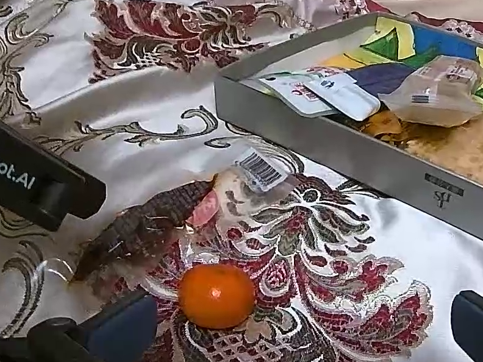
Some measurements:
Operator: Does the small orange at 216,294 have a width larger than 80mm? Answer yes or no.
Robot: no
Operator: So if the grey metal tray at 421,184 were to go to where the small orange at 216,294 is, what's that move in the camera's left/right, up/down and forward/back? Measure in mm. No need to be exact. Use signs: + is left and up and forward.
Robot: [+103, -47, -62]
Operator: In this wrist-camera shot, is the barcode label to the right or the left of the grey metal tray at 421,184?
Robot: left
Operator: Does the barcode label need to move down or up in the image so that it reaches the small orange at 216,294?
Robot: down
